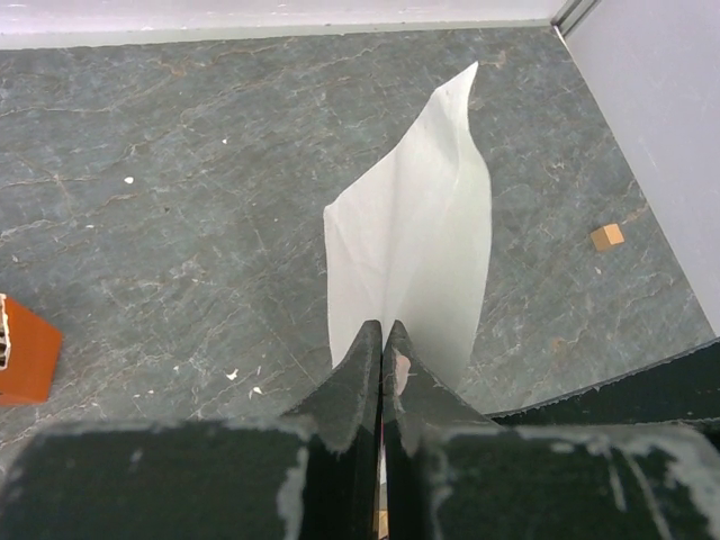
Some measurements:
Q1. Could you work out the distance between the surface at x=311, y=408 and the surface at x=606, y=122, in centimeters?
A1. 79.1 centimeters

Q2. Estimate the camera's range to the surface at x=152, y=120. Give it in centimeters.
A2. 48.4 centimeters

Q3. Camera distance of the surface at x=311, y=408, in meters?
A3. 0.085 meters

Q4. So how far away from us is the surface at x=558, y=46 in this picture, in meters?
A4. 0.715 meters

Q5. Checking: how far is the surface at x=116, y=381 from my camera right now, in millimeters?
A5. 403 millimeters

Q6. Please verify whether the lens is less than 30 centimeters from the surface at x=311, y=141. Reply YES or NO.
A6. NO

